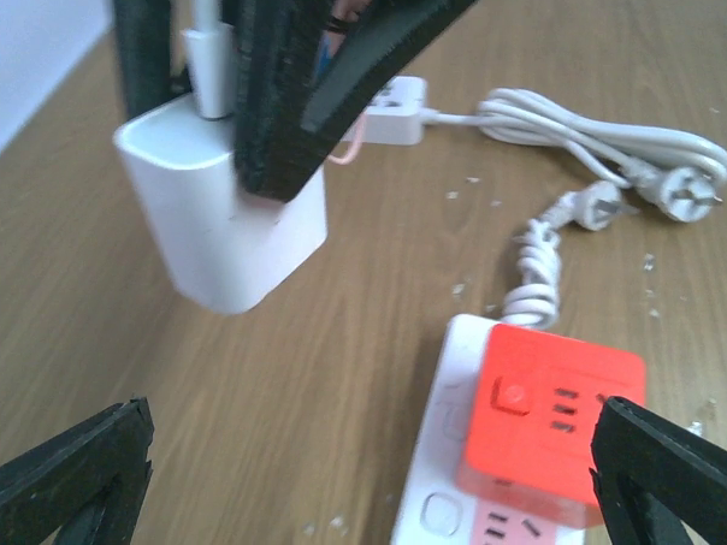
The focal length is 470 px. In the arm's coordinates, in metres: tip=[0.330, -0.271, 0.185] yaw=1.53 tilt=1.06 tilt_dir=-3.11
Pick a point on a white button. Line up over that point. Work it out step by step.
White button: at (441, 517)
Where the gripper would land: (410, 518)
Error right in the picture ≈ 0.014 m
Error up in the picture ≈ 0.000 m
Picture right, in the arm's axes = (cos(yaw), sin(yaw)) = (cos(1.53), sin(1.53)) = (0.041, 0.999)
Picture up, in the arm's axes = (-sin(yaw), cos(yaw)) = (-0.999, 0.041)
Move = error right · picture right + error up · picture up = 0.014 · (0.041, 0.999) + 0.000 · (-0.999, 0.041) = (0.001, 0.014) m
Target = tip + move = (0.330, -0.271) + (0.001, 0.014) = (0.331, -0.257) m
Length of the move = √(0.001² + 0.014²) = 0.014 m
Lined up already (within 0.02 m)? 0.014 < 0.02, so yes
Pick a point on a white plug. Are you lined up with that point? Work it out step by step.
White plug: at (684, 193)
Where the gripper would land: (410, 518)
Error right in the picture ≈ 0.185 m
Error up in the picture ≈ 0.179 m
Picture right, in the arm's axes = (cos(yaw), sin(yaw)) = (cos(1.53), sin(1.53)) = (0.041, 0.999)
Picture up, in the arm's axes = (-sin(yaw), cos(yaw)) = (-0.999, 0.041)
Move = error right · picture right + error up · picture up = 0.185 · (0.041, 0.999) + 0.179 · (-0.999, 0.041) = (-0.171, 0.192) m
Target = tip + move = (0.330, -0.271) + (-0.171, 0.192) = (0.159, -0.079) m
Length of the move = √((-0.171)² + 0.192²) = 0.257 m
Lined up (within 0.02 m)? 0.257 ≥ 0.02, so no
